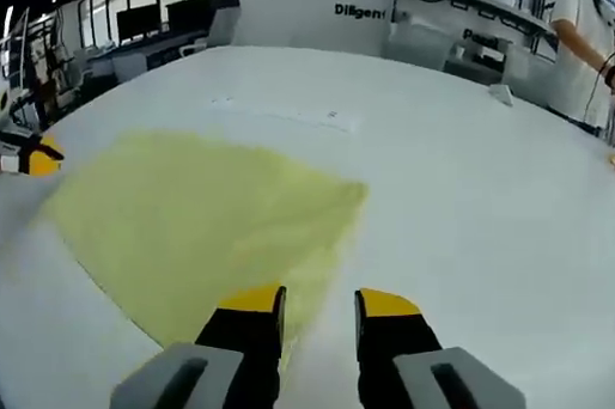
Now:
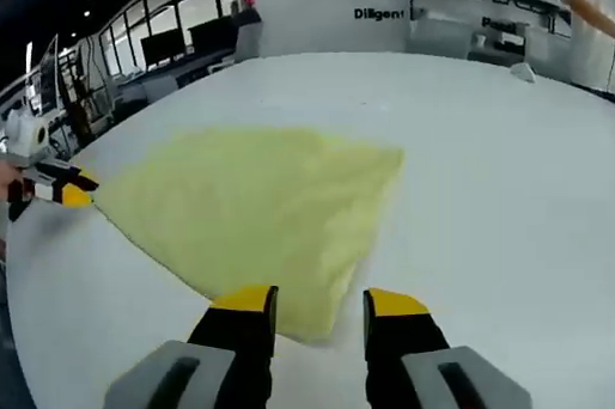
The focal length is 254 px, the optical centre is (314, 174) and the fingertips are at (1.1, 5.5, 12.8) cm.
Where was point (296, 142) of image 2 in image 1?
[253, 162]
